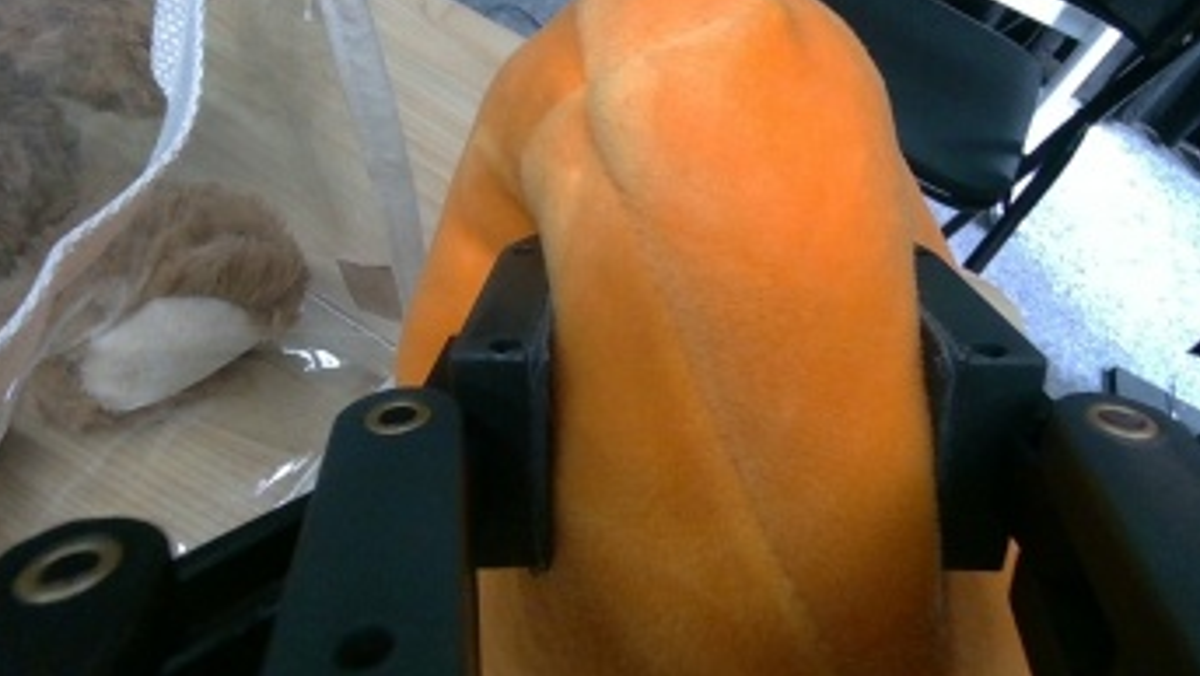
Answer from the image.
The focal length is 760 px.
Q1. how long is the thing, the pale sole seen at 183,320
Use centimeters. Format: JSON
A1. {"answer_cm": 4.5}

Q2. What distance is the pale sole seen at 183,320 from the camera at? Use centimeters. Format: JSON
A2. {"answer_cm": 21.4}

